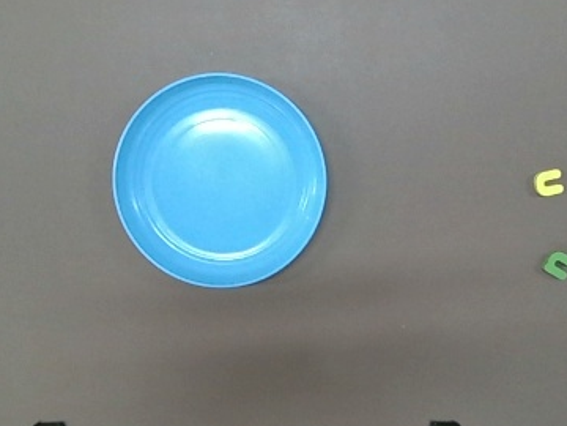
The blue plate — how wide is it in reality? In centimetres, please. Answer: 19.5 centimeters
